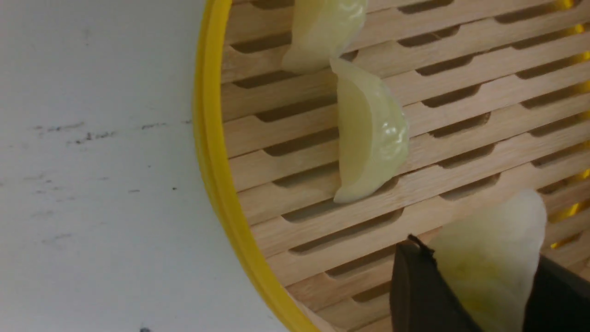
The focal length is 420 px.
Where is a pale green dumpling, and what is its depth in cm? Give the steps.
Position in the image: (371, 120)
Endpoints: (368, 73), (372, 192)
Size in pixels = sqrt((372 - 368)^2 + (192 - 73)^2) = 119 px
True size: about 4.8 cm
Distance = focal length * true size / size in pixels = 420 * 4.8 / 119 = 16.9 cm
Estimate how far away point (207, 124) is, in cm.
12.7
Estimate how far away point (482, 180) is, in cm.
19.3
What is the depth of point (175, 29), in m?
0.184
